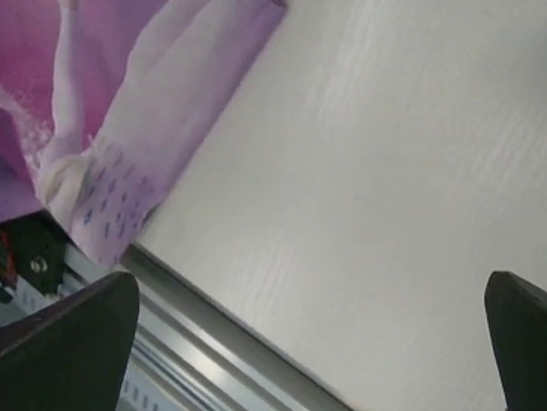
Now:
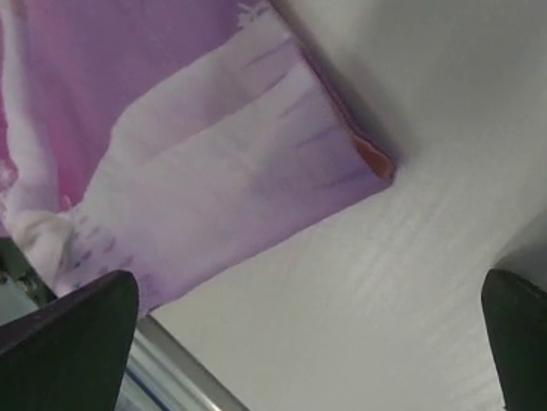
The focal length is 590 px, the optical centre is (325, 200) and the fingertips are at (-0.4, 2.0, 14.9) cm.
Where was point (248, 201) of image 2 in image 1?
[209, 63]
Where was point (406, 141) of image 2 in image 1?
out of view
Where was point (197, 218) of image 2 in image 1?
[180, 98]
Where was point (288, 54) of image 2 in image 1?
out of view
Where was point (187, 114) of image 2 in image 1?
[175, 23]
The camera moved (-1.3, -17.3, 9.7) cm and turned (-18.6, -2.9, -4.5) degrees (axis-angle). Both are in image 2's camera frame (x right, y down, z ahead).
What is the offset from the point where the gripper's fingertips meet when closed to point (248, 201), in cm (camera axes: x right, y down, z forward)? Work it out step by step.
Same point in image 1: (209, 63)
Lens distortion: small
Corrected for the turn = (209, 63) rotated by (18.6, 2.9, 4.5) degrees = (246, -171)
Disparity in y = -171 − 201 = -372 px
Pixels from centre = -171 − 200 = -371 px
Depth = (focal length × move down − pixels from centre × move ahead) / disparity = (590 × (-17.3) − (-371) × 9.7) / (-372) = (-10207 − (-3598.7)) / (-372) = -6608.3 / (-372) = 17.8 cm
Right of the camera = (x − centre x) × depth / focal length = (248 − 325) × 17.8 / 590 = -2.3 cm
Down from the camera = (y − centre y) × depth / focal length = (201 − 200) × 17.8 / 590 = 0.0 cm
Offset = (right, down, depth) − fingertips = (-2.3, 0.0, 17.8) − (-0.4, 2.0, 14.9) = (-1.9, -2.0, 2.9) cm
Is that point where the fingertips would close? no
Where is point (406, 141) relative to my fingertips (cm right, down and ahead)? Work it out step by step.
Same point in image 1: out of view, so can't triangulate
Depth ≈ 13.2 cm
Right of the camera = (x − centre x) × depth / focal length = (406 − 325) × 13.2 / 590 = 1.8 cm
Down from the camera = (y − centre y) × depth / focal length = (141 − 200) × 13.2 / 590 = -1.3 cm
Offset = (right, down, depth) − fingertips = (1.8, -1.3, 13.2) − (-0.4, 2.0, 14.9) = (2.2, -3.3, -1.7) cm
Is that point where the fingertips would close? no
